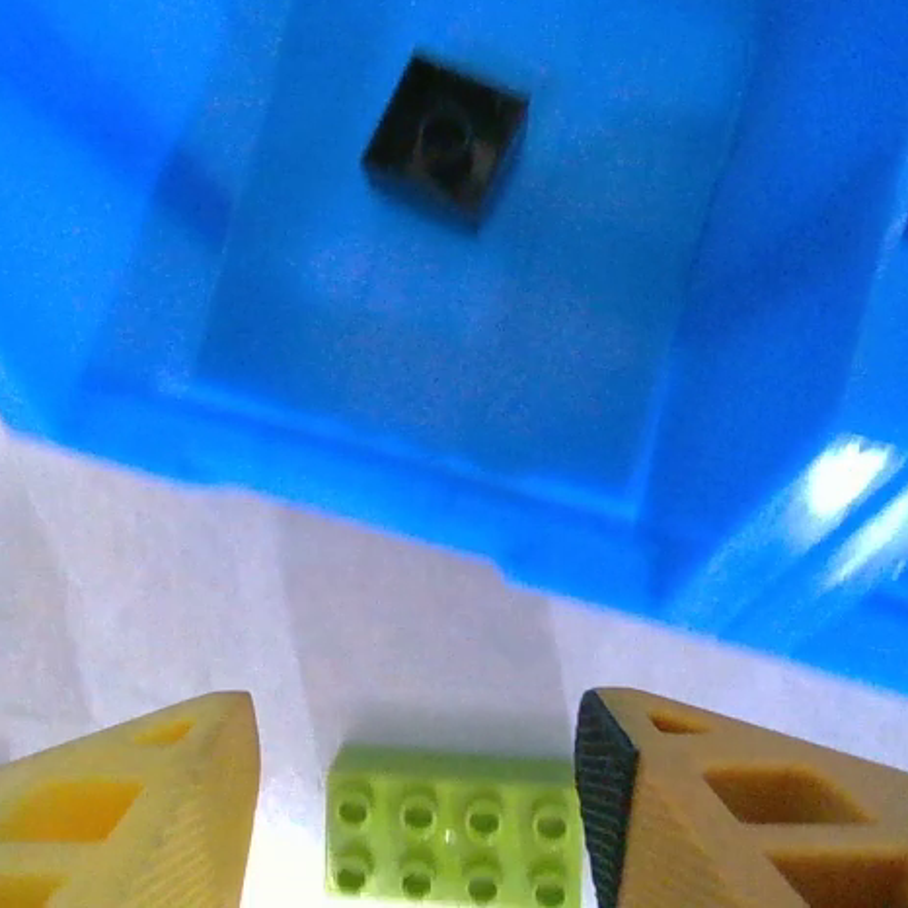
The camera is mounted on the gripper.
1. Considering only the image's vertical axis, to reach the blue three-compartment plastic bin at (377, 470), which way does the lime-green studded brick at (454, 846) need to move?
up
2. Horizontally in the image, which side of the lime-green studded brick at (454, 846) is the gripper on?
left
